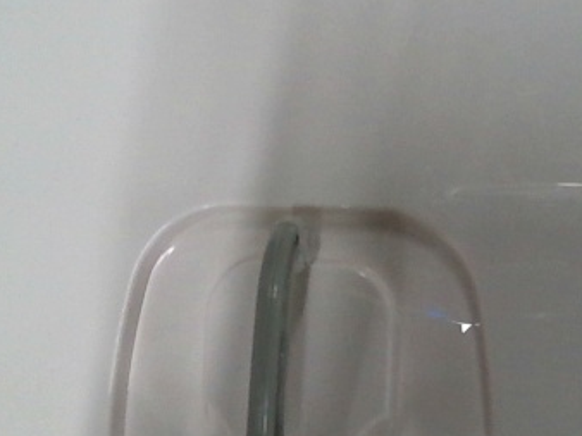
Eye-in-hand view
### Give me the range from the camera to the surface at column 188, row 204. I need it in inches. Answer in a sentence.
The depth of the surface at column 188, row 204 is 8.0 inches.

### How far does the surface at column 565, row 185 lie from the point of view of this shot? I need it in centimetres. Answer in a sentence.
The distance between the lens and the surface at column 565, row 185 is 17.5 centimetres.

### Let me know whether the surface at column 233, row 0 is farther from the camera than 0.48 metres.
No

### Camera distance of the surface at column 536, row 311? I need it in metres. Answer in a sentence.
The surface at column 536, row 311 is at a depth of 0.177 metres.

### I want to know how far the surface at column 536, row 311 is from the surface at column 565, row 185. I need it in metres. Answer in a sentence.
The real-world distance between the surface at column 536, row 311 and the surface at column 565, row 185 is approximately 0.035 metres.

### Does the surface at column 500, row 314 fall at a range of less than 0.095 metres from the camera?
No

